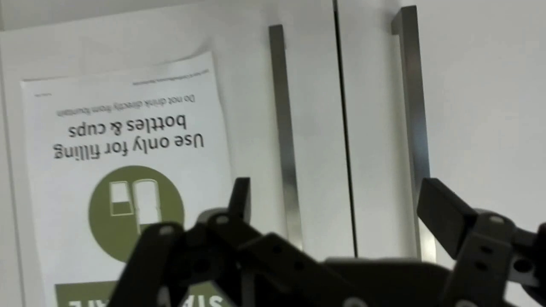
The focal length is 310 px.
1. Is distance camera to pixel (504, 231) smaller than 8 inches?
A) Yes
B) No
A)
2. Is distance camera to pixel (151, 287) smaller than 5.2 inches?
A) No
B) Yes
B)
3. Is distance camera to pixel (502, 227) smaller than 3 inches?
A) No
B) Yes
A)
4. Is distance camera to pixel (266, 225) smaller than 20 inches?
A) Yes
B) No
A)
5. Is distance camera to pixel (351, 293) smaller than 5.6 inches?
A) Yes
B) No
A)
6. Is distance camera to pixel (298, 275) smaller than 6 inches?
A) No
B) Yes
B)
